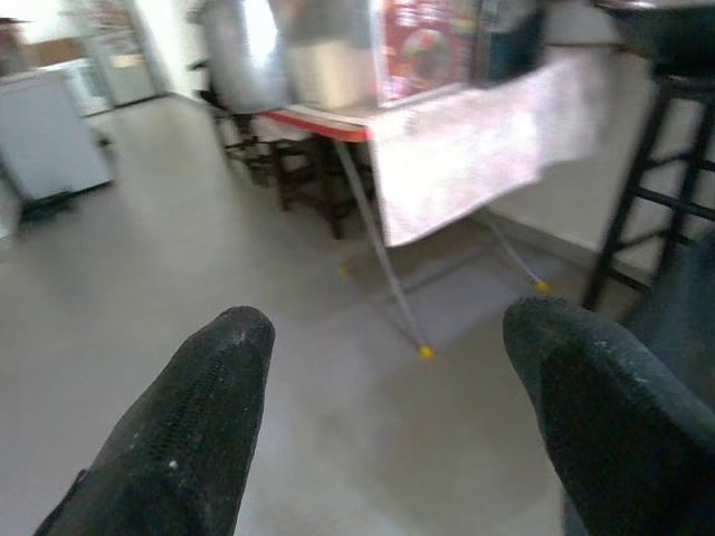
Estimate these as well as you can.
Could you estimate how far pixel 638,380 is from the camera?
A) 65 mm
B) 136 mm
A
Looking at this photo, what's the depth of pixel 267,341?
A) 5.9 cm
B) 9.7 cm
B
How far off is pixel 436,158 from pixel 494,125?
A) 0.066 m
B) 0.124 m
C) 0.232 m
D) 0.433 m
B
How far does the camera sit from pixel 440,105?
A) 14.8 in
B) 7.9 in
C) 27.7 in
C
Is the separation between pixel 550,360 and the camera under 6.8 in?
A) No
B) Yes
B
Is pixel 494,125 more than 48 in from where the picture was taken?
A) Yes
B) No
B
